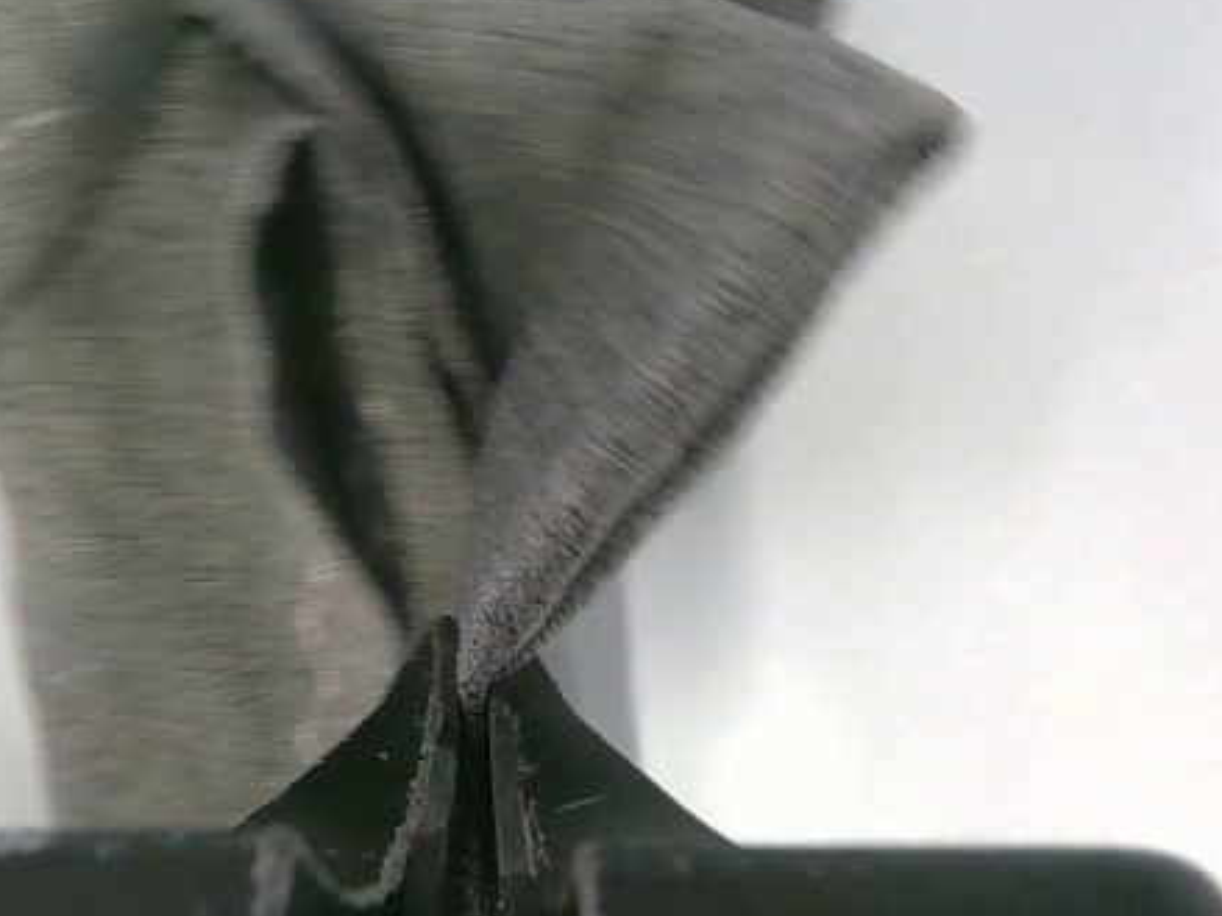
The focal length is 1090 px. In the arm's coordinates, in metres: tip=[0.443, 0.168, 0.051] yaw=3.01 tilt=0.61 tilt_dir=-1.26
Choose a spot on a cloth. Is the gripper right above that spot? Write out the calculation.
Cloth: at (352, 215)
Where the gripper would land: (565, 534)
Offset right in the picture ≈ -0.028 m
Offset up in the picture ≈ 0.054 m
Picture right, in the arm's axes = (cos(yaw), sin(yaw)) = (cos(3.01), sin(3.01)) = (-0.991, 0.131)
Picture up, in the arm's axes = (-sin(yaw), cos(yaw)) = (-0.131, -0.991)
Move = offset right × picture right + offset up × picture up = -0.028 × (-0.991, 0.131) + 0.054 × (-0.131, -0.991) = (0.021, -0.057) m
New position = tip + move = (0.443, 0.168) + (0.021, -0.057) = (0.464, 0.111) m
Length of the move = √(0.021² + (-0.057)²) = 0.061 m
Lined up (within 0.02 m)? 0.061 ≥ 0.02, so no
